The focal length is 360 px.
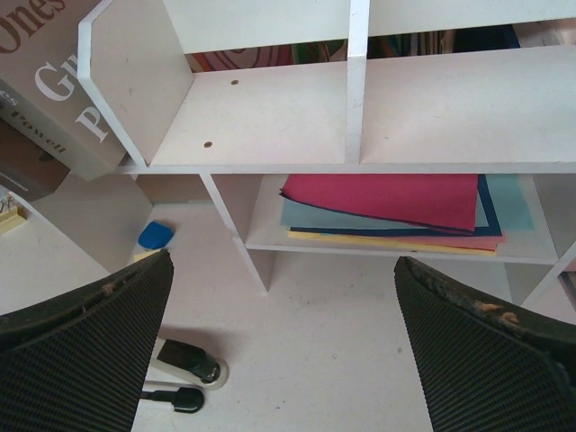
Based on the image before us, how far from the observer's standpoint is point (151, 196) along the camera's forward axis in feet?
2.095

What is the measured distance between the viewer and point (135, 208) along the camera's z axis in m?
0.592

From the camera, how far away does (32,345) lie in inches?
2.72

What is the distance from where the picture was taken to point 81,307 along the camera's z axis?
0.087m

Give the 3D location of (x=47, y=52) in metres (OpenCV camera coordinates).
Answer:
(-0.178, -0.124, 0.263)

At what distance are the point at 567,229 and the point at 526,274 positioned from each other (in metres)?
0.098

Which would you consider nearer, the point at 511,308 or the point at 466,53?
the point at 511,308

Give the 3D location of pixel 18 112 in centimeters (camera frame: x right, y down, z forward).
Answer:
(-19.4, -7.8, 25.6)

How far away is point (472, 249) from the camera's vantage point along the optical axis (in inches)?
13.62

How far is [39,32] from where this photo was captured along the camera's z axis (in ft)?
0.854

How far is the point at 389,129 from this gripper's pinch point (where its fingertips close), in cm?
18.8

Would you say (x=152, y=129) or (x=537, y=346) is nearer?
(x=537, y=346)

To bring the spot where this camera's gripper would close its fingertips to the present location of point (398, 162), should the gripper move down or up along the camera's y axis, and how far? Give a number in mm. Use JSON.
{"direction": "up", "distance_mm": 61}

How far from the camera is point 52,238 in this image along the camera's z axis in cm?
63.7

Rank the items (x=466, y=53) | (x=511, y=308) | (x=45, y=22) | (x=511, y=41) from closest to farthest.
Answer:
(x=511, y=308) → (x=45, y=22) → (x=466, y=53) → (x=511, y=41)

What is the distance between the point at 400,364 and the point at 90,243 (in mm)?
441

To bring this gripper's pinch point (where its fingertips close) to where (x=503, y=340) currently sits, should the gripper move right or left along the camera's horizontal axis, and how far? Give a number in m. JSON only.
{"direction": "right", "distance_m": 0.048}

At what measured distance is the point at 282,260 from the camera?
526 mm

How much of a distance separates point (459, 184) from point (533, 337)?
0.350 meters

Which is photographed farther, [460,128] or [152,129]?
[152,129]

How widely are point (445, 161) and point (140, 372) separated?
23.7 centimetres

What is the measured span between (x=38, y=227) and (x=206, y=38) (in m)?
0.531

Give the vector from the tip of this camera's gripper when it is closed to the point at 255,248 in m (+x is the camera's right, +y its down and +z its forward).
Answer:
(-0.035, 0.015, 0.256)

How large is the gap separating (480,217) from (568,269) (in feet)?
0.628

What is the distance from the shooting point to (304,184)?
42.0cm

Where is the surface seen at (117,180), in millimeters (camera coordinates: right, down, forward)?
(-264, -61, 551)

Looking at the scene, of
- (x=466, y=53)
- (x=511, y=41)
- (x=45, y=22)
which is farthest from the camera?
(x=511, y=41)
